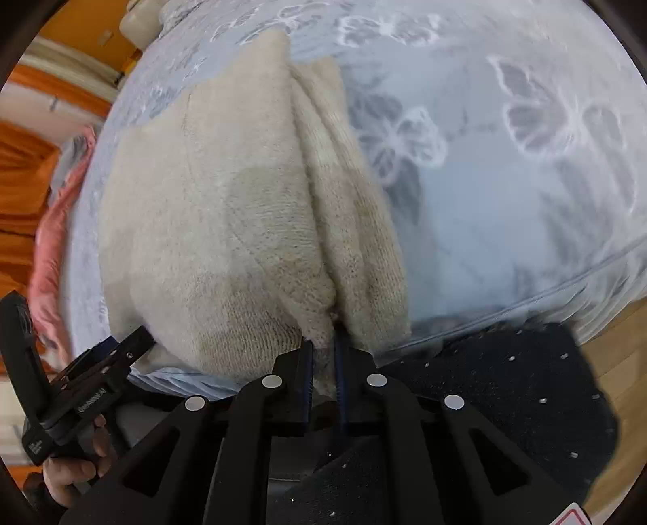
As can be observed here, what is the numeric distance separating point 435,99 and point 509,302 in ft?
0.478

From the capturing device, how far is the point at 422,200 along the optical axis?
5.36 inches

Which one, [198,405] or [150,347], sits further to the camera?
[150,347]

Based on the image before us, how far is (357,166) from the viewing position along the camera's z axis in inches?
4.59

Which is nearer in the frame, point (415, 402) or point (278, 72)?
point (415, 402)

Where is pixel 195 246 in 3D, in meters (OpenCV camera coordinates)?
(-0.072, -0.014, 0.128)

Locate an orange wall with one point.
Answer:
[84, 30]

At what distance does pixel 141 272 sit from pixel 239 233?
94 mm

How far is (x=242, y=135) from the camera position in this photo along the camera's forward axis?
125 millimetres

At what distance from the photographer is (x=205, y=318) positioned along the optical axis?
0.408 ft

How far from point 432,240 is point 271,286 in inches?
3.59

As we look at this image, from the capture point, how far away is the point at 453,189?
0.129m

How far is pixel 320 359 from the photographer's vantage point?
0.348ft

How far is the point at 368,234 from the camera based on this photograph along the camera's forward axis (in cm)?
11.3

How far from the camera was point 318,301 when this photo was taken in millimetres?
106

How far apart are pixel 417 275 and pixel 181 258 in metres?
0.137

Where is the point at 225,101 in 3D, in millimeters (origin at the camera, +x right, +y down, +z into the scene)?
(-70, -121, 137)

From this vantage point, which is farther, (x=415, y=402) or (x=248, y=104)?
(x=248, y=104)
